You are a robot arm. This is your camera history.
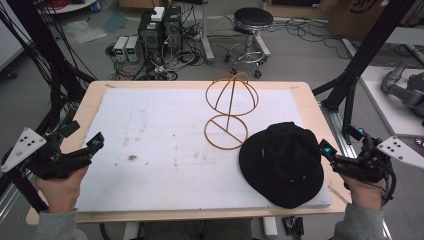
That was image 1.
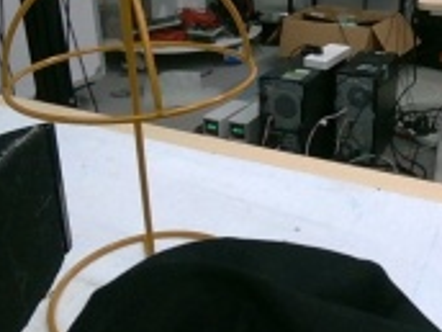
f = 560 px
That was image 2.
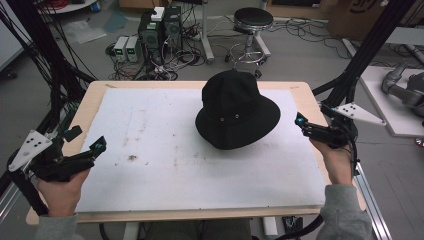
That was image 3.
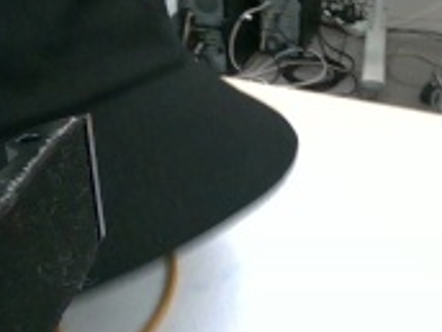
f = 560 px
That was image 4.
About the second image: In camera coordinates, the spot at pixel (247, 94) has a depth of 2.8 m.
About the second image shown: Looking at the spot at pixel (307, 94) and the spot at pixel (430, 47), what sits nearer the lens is the spot at pixel (307, 94).
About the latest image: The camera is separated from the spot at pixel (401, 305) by 0.3 m.
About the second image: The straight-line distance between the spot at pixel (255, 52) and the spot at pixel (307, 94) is 1.7 m.
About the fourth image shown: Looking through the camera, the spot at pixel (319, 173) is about 0.4 m away.
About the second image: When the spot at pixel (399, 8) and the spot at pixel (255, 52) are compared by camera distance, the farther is the spot at pixel (255, 52).
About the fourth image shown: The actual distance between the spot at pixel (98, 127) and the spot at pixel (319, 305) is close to 0.2 m.
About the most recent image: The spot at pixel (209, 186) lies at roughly 0.2 m from the camera.
